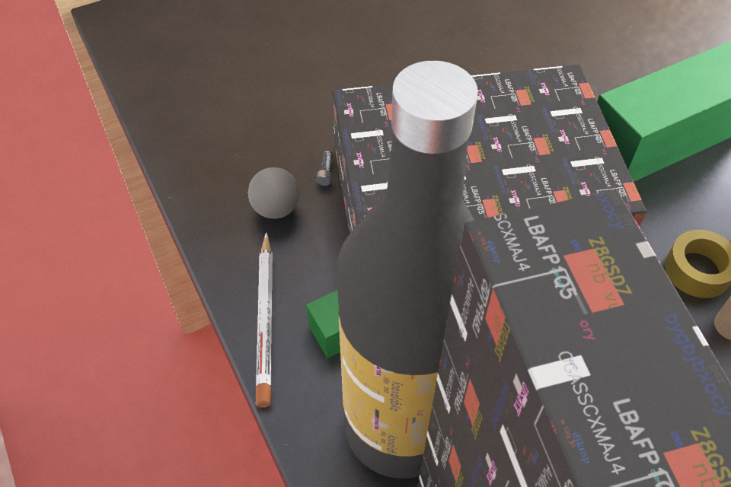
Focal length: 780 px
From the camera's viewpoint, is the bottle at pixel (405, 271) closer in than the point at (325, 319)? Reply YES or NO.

YES

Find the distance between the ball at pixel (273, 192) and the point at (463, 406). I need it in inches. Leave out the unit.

12.1

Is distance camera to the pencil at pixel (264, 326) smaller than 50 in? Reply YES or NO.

YES

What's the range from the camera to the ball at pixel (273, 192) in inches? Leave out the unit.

23.2

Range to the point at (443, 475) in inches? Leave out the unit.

15.6

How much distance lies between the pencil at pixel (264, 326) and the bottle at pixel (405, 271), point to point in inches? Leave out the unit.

9.6

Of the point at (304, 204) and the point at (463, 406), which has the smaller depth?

point at (463, 406)

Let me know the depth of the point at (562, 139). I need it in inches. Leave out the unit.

22.8

